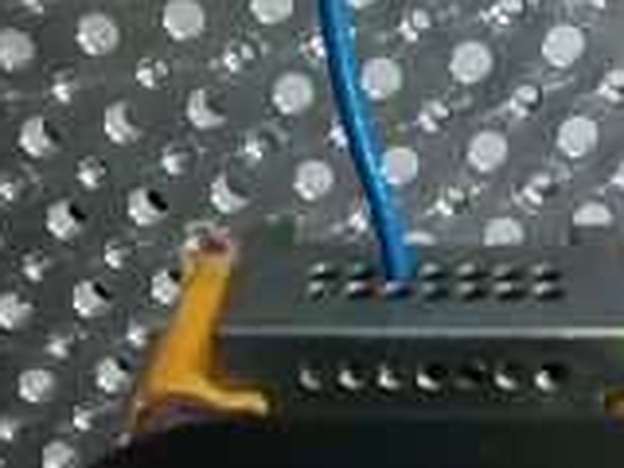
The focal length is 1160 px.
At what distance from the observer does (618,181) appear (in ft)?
0.825

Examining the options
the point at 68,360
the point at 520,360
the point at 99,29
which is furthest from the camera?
the point at 68,360

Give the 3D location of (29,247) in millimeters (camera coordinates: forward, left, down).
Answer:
(285, 66, 3)

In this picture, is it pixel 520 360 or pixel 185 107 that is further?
pixel 185 107

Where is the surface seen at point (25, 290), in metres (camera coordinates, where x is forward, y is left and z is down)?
(0.289, 0.068, 0.014)

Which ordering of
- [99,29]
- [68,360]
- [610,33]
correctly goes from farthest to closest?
[68,360]
[99,29]
[610,33]

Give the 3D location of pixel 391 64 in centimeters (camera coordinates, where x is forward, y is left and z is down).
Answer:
(25.4, -1.7, -3.7)

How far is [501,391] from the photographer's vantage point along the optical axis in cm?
11.7

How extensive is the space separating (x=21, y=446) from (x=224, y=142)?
0.322 ft

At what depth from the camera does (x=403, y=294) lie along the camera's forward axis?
0.121 m

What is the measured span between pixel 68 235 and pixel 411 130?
0.282ft

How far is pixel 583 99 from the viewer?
0.812ft

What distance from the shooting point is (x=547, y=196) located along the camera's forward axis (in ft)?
0.840

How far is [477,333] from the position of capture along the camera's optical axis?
0.378 feet

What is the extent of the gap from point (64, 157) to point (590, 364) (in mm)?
184

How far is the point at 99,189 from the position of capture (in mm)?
277

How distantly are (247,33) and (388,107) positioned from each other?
1.36 inches

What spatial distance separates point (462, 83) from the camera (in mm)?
252

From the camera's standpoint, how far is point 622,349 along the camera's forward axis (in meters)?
0.114

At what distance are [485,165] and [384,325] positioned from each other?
0.475 ft

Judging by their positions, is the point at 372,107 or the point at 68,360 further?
the point at 68,360

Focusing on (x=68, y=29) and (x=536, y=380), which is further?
(x=68, y=29)

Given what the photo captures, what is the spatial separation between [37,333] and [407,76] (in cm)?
11.2
